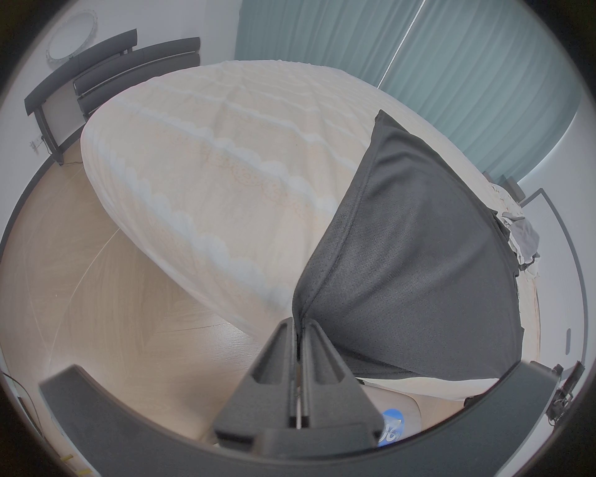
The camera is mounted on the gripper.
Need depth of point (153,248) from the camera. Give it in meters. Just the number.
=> 0.126
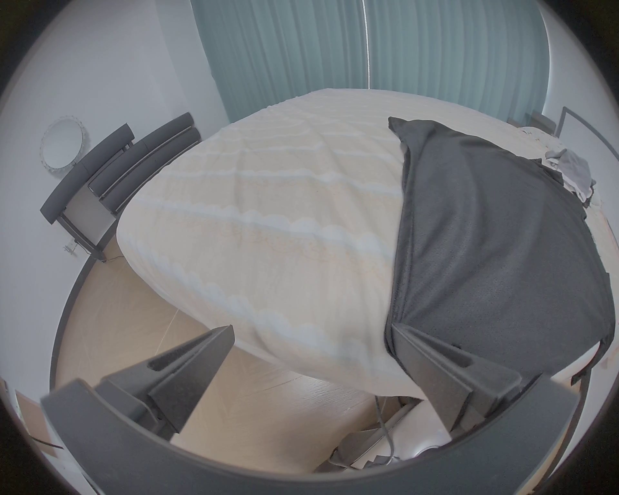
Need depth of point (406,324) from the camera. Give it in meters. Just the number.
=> 0.088
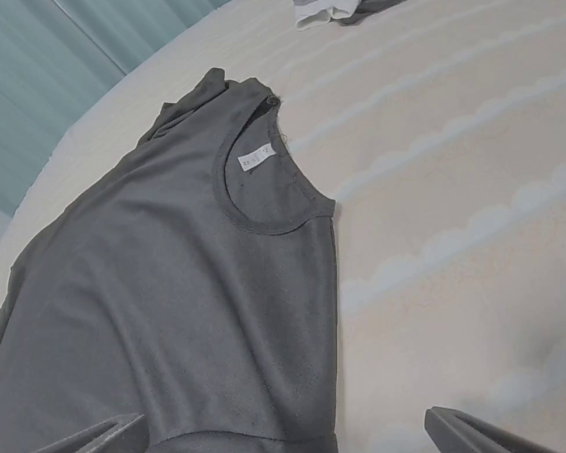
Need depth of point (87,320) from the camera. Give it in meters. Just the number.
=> 0.265
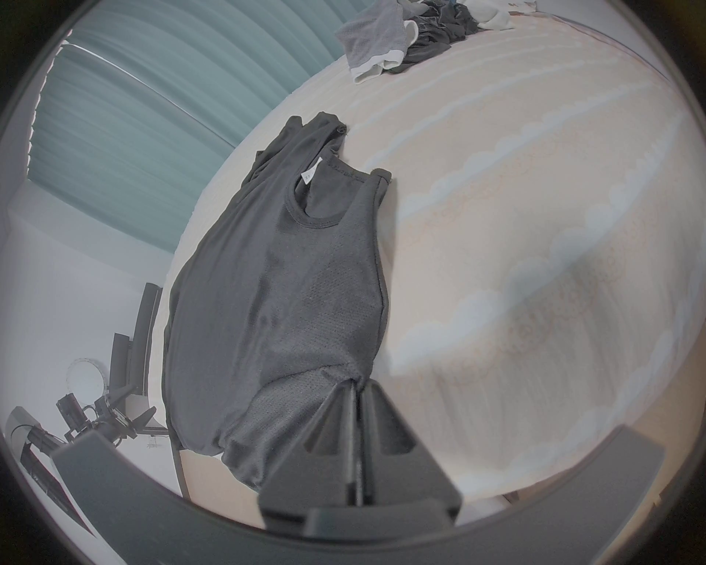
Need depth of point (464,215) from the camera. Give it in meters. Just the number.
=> 0.095
